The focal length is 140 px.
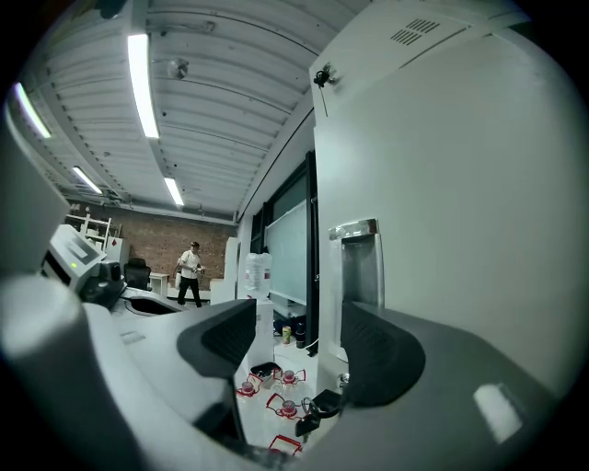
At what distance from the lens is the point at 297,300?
5.278 ft

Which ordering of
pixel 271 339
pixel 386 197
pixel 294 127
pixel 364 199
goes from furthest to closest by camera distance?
1. pixel 294 127
2. pixel 271 339
3. pixel 364 199
4. pixel 386 197

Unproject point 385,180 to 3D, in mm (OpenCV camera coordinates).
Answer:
(79, -48, 107)

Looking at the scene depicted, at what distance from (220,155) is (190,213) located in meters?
2.74

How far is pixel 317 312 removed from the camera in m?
1.18

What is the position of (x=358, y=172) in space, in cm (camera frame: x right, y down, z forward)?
(6.6, -6.6, 13.4)

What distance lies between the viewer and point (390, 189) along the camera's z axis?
102 millimetres

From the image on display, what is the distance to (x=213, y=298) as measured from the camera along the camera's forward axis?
119.12 inches

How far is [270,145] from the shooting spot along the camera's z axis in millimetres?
1856

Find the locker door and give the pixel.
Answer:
(460,184)

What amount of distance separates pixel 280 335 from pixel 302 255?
983mm

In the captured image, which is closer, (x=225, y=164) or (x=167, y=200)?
(x=225, y=164)

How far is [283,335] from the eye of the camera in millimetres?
1236

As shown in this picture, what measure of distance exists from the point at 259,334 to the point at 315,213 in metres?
1.28

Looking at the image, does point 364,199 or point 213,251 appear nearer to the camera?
point 364,199

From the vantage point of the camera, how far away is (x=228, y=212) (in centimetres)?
442.0

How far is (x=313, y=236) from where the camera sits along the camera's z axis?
131.8cm

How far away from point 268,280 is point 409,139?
1.43 m
